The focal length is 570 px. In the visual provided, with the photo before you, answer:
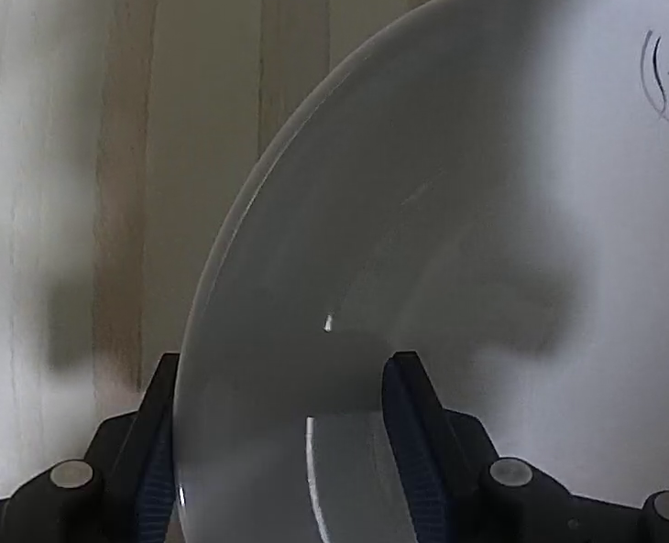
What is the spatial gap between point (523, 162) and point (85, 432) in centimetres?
16.0

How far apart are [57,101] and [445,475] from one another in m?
0.156

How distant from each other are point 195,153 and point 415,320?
0.274 feet

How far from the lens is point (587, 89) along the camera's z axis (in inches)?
6.13

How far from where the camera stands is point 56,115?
15.9 centimetres

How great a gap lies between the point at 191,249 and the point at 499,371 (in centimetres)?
10.0

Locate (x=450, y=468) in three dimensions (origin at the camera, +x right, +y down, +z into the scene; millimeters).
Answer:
(20, 33, 89)

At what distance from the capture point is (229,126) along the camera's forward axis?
0.170 meters

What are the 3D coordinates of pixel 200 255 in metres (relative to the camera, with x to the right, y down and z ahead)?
(-0.041, -0.005, 0.169)

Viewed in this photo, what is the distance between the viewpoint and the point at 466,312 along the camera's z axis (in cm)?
15.9

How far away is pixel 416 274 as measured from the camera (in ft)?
0.499

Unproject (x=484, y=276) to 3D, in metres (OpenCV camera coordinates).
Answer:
(0.044, 0.002, 0.160)

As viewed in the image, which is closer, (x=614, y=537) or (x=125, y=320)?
(x=614, y=537)

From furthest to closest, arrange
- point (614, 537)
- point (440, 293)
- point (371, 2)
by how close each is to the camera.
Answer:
point (371, 2) → point (440, 293) → point (614, 537)

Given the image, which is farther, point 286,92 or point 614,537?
point 286,92

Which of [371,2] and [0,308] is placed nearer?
[0,308]

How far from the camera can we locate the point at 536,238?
164mm

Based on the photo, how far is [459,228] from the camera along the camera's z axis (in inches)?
6.16

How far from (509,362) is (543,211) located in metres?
0.047

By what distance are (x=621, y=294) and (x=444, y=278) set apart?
0.065m

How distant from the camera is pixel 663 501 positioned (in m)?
0.077

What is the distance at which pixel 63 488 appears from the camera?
7.3 centimetres

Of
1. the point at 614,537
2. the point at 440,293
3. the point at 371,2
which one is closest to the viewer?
the point at 614,537
